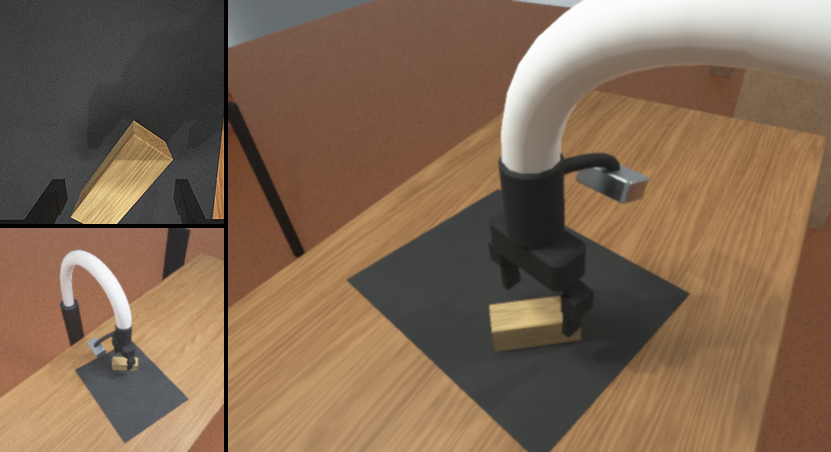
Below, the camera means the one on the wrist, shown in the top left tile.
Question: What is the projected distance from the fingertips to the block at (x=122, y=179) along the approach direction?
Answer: 6 mm

